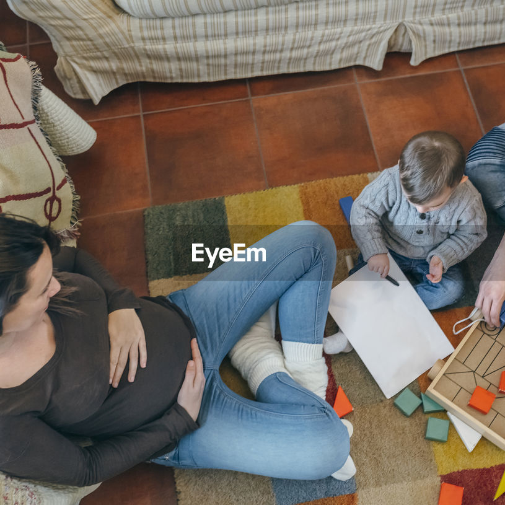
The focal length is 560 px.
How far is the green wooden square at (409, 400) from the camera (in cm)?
148.7
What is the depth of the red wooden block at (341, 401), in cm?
148.3
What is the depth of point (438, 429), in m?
1.46
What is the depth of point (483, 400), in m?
1.42
